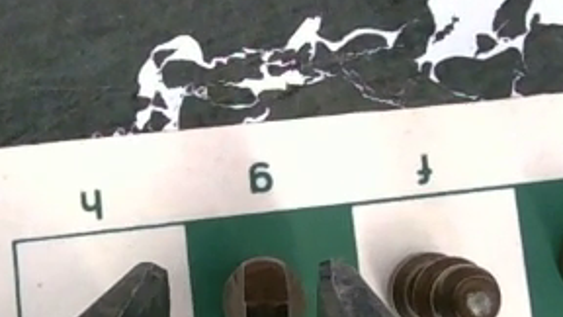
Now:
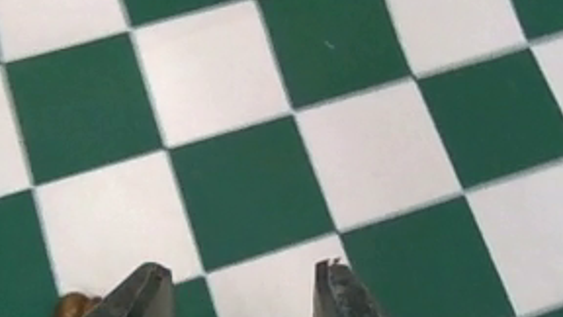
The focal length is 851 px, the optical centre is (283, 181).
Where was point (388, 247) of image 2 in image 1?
out of view
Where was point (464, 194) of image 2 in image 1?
out of view
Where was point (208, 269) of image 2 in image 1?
out of view
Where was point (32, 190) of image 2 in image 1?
out of view
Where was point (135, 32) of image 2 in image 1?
out of view
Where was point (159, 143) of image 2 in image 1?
out of view
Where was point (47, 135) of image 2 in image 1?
out of view
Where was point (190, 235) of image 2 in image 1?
out of view
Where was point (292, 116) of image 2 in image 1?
out of view
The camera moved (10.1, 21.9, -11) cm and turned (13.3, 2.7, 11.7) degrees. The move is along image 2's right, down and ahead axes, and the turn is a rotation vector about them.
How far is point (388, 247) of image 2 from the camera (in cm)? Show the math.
Match in image 1: out of view, so can't triangulate
Depth by eye ~ 22.6 cm
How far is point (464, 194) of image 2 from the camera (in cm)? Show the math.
Match in image 1: out of view, so can't triangulate
Depth by eye ~ 23.2 cm
